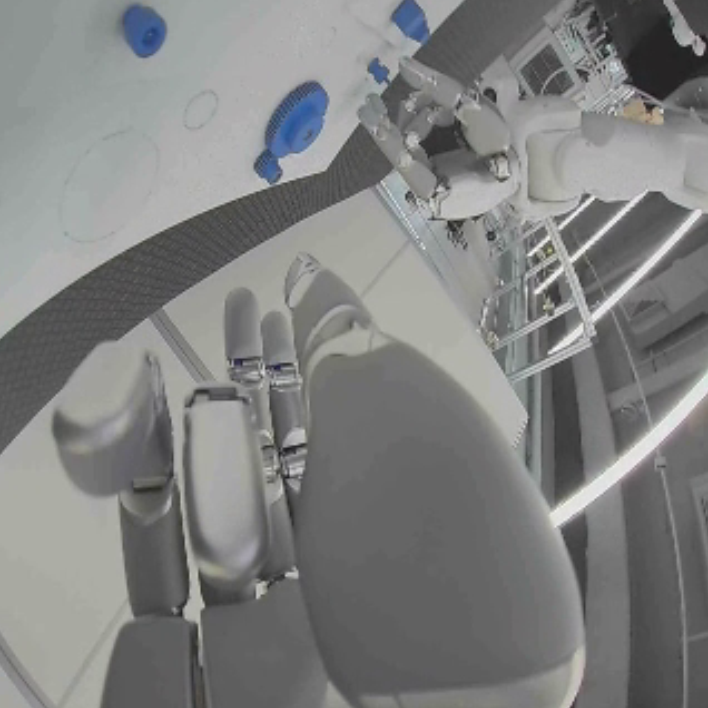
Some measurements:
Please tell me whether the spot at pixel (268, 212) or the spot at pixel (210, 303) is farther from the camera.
spot at pixel (210, 303)
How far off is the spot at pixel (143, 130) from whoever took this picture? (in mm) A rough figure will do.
117
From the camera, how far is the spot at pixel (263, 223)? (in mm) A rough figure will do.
373
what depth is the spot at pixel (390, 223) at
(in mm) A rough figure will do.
1270
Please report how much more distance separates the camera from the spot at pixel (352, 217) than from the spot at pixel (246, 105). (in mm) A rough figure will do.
1042
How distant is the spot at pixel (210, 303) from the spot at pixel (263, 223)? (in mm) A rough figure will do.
748
